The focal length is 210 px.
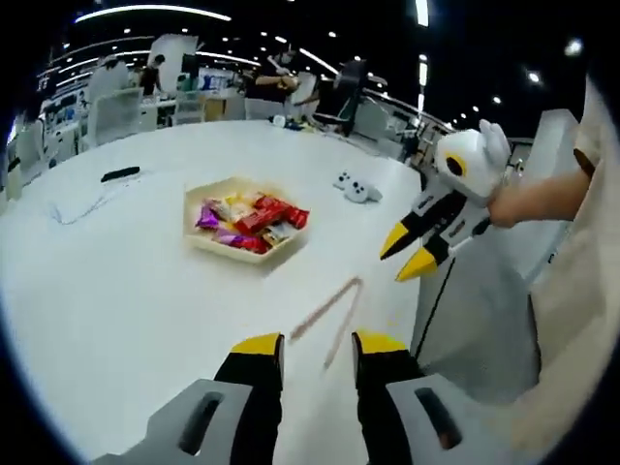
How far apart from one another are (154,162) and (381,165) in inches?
44.49

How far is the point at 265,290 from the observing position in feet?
0.81

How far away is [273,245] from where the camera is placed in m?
0.28

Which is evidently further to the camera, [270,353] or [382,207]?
[382,207]

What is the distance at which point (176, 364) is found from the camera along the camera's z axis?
135mm

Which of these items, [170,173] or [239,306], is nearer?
[239,306]

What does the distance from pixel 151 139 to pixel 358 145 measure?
1.37 meters

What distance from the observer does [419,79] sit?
307.6 centimetres

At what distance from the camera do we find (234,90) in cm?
331.0

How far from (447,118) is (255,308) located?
5.84 metres

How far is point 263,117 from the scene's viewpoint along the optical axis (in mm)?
1349

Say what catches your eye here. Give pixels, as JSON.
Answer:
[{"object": "white bench", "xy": [126, 320]}]

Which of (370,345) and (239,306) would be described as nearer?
(370,345)

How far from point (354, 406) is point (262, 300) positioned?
0.16 meters

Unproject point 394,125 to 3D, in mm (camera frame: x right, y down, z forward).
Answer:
(2106, -2940, 4512)

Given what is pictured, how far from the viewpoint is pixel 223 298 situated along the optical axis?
0.21m

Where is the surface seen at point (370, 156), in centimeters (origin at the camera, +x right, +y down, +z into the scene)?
(36.5, -52.8, 122.9)

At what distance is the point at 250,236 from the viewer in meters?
0.28
